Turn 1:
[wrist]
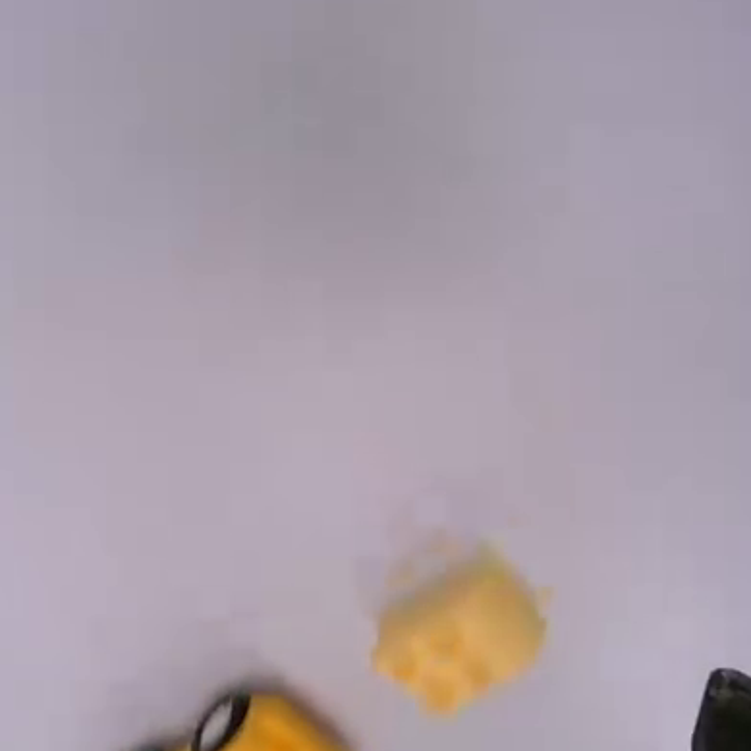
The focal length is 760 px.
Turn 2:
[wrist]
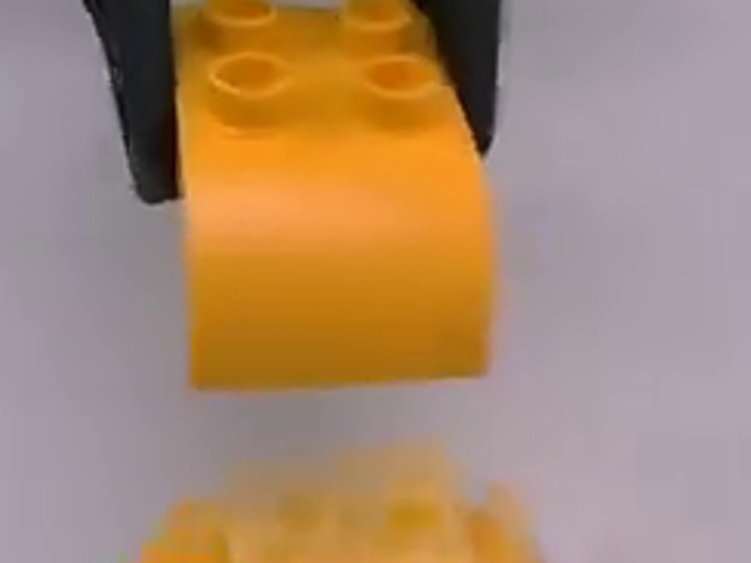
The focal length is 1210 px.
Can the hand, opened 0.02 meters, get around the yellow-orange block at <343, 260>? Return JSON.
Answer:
{"result": false}
